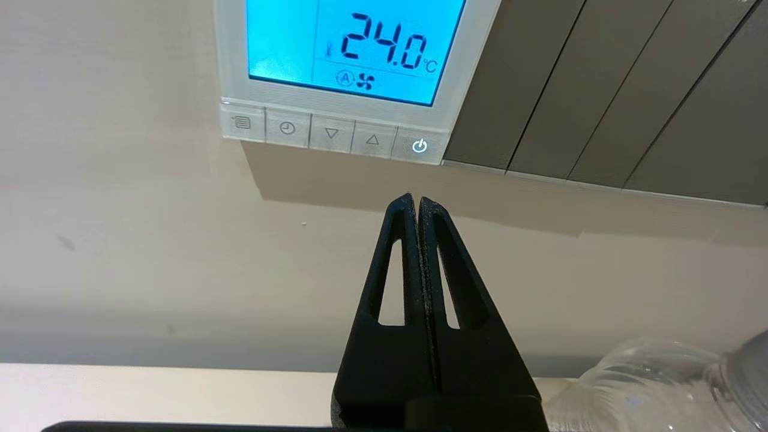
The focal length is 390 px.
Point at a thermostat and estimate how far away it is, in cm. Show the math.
Location: (345, 71)
Opposite edges: (221, 81), (470, 81)
Size in pixels = 470 − 221 = 249 px
True size ≈ 8.5 cm
Distance from the camera = focal length × true size ÷ size in pixels = 390 × 8.5 ÷ 249 = 13.3 cm
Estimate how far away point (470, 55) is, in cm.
12.9
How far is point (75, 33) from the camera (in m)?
0.133
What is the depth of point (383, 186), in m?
0.187
